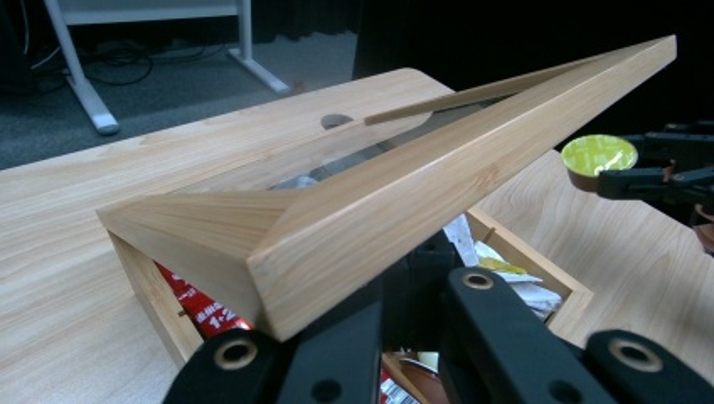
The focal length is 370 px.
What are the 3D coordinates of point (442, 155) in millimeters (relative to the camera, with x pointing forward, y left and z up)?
(76, -18, 10)

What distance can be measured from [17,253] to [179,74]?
5.704 ft

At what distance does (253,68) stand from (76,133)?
0.858m

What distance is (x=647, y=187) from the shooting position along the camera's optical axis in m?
0.264

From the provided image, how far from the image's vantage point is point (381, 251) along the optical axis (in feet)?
0.221

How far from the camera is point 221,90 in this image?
1736 mm

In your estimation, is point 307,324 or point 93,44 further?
point 93,44

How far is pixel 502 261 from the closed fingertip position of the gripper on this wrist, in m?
0.177

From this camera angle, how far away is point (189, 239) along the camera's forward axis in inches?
2.84

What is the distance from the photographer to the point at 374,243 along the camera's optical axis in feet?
0.217

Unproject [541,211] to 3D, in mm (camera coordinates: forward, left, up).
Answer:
(429, -220, -12)

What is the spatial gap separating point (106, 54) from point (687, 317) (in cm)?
226.9

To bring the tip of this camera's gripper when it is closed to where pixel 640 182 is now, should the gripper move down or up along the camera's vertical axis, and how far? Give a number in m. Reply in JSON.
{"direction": "up", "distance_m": 0.020}

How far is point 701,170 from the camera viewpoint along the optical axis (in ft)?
0.849

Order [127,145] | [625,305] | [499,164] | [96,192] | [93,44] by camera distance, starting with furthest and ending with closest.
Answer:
[93,44] → [127,145] → [625,305] → [96,192] → [499,164]

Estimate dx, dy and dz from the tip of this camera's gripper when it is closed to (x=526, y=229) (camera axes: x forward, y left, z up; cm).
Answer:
(28.6, -17.7, -2.5)

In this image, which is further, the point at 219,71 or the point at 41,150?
the point at 219,71

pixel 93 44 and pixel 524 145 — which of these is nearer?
pixel 524 145

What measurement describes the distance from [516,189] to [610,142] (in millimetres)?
152

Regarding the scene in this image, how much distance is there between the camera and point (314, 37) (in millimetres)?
2417

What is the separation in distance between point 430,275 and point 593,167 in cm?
28.0

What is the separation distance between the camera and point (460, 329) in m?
0.066

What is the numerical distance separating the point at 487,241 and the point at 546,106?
0.195 metres

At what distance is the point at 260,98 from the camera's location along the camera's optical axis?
5.761 feet

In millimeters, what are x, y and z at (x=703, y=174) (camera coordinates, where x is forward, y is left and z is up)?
(255, -245, 19)

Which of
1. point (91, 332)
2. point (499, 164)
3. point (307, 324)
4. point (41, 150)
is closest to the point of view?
point (307, 324)

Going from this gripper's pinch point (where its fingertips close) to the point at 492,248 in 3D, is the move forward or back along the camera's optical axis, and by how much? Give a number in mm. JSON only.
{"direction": "forward", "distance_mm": 168}
